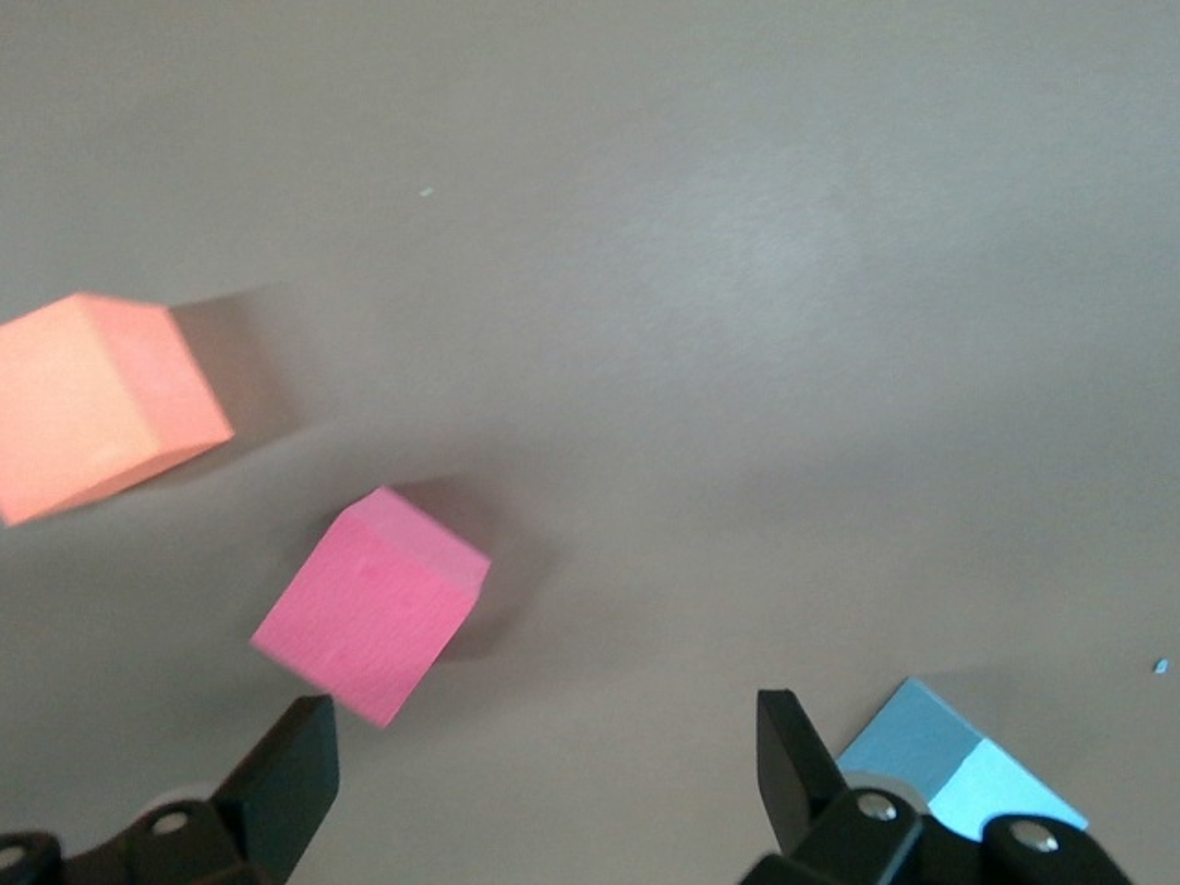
How wide does the hand have to open to take the red block in centimetres?
6.0 cm
what is distance of the red block to the camera
(Unit: centimetres)
26.1 cm
